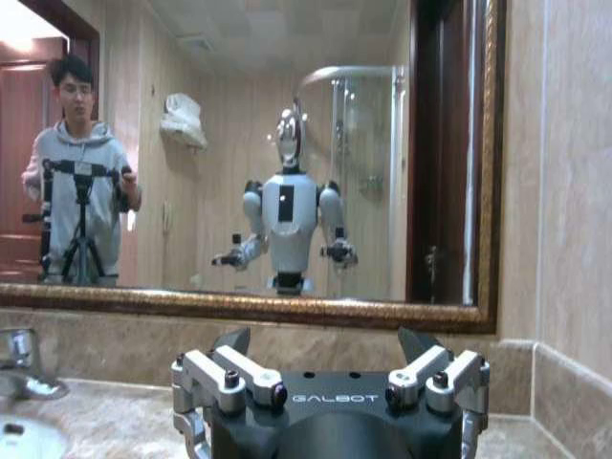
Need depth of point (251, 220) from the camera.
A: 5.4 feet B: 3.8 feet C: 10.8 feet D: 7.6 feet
A
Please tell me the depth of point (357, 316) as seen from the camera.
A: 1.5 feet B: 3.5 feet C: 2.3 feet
C
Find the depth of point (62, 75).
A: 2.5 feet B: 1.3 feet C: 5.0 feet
C
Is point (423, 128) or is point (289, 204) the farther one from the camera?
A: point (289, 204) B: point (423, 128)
B
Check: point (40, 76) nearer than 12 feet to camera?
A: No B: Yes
B
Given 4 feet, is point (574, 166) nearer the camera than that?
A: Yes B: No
A
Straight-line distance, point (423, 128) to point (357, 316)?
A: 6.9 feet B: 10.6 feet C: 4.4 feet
C
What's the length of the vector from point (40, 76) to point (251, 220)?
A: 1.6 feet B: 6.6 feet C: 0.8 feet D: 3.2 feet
B
